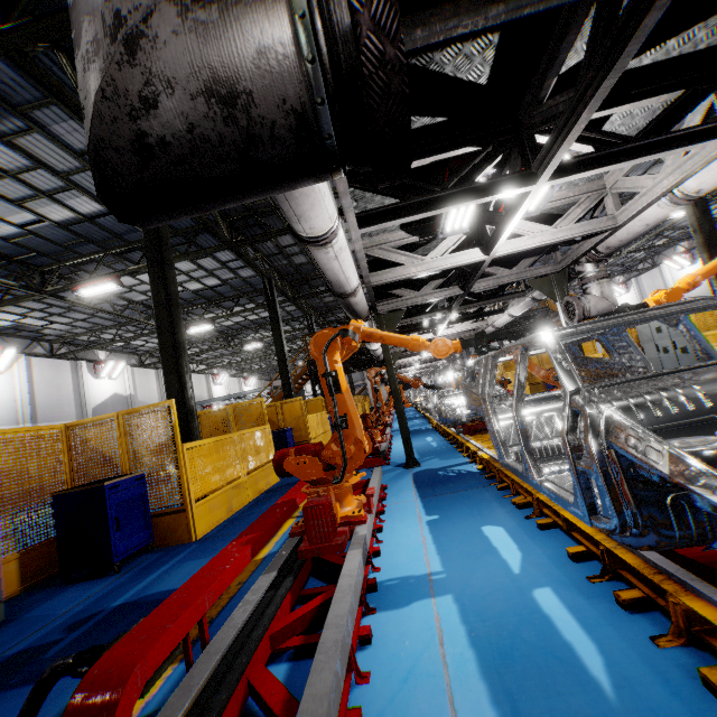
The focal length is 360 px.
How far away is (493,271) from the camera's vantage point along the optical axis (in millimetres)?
7707

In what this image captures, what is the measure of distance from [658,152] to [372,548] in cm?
498

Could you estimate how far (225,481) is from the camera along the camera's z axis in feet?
22.6

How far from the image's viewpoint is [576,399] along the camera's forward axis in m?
2.29

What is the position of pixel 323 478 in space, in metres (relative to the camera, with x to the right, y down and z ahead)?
(-0.37, 1.25, 3.73)

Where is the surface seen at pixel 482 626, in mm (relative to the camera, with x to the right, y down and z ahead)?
(801, 1735, 2318)

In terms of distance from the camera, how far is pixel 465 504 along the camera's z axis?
4652mm

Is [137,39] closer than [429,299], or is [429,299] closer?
[137,39]

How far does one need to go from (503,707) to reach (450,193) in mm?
4062

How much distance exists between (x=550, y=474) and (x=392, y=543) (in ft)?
6.25

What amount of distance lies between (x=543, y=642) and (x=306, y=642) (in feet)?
4.90

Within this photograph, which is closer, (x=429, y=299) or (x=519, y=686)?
(x=519, y=686)

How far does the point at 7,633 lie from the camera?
12.2ft

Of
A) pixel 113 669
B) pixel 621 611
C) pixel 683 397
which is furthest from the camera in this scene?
pixel 621 611

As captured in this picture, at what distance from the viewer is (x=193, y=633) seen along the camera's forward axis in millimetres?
2967

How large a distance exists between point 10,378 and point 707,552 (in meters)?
26.7

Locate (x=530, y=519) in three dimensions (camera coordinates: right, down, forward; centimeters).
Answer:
(182, 170, 379)

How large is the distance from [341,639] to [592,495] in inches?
68.2

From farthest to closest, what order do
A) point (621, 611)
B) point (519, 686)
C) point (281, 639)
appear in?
point (281, 639)
point (621, 611)
point (519, 686)

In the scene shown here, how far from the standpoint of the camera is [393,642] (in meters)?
2.35

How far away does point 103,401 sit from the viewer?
81.5 ft

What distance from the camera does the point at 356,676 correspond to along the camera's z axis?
6.85 ft

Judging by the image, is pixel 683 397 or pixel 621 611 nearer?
pixel 683 397
